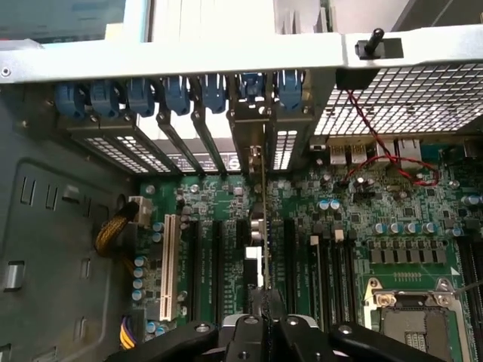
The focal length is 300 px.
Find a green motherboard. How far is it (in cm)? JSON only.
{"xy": [378, 219], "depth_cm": 25.5}
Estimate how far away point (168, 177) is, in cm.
27.6
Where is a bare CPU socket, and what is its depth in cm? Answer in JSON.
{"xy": [412, 320], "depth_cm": 23.3}
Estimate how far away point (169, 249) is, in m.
0.250
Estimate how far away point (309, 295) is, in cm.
24.4
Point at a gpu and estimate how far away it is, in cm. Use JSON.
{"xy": [263, 219], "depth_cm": 19.6}
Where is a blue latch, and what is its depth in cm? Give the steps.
Position in the image: (177, 93)
Edge pixels: (165, 97), (188, 94)
Span in the image = √((188 - 165)² + (97 - 94)²) = 23 px
Physical span ≈ 1.2 cm
Depth = focal length × physical span / span in the image = 300 × 1.2 / 23 = 15.7 cm
